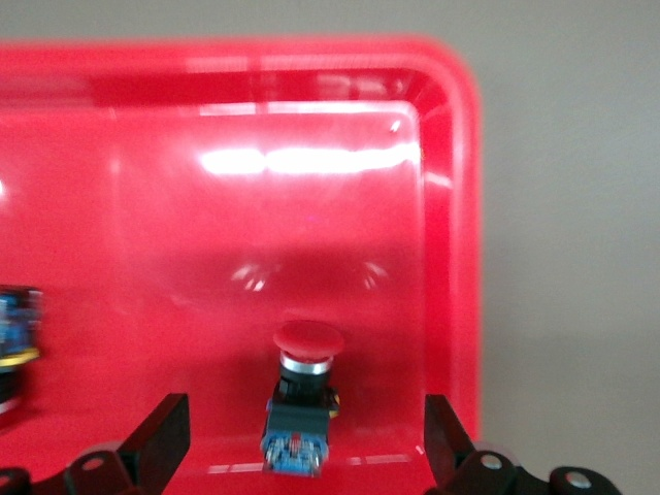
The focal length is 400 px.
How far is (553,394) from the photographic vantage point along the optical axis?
245 mm

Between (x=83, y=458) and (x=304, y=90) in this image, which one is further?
(x=304, y=90)

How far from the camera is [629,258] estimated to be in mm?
239

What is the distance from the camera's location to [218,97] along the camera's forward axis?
8.52 inches

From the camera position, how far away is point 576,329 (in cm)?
24.1

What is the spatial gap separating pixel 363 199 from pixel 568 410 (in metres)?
0.183

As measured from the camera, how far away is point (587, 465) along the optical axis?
250 mm

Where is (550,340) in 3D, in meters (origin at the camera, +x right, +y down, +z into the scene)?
(0.132, 0.054, 0.241)

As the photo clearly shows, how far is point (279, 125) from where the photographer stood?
0.221m

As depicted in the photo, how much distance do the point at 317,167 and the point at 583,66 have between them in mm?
163

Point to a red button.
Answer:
[303,397]

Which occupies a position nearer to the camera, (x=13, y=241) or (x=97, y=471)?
(x=97, y=471)

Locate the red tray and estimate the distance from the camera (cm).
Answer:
[206, 258], 22.6 cm

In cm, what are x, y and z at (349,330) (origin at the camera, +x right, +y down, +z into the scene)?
(0.9, 4.6, 23.5)

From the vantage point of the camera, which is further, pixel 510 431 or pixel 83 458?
pixel 510 431

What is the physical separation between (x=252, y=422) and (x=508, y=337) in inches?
6.39

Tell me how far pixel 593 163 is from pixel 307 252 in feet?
0.574

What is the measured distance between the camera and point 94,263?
223 millimetres

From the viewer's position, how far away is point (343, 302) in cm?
23.3
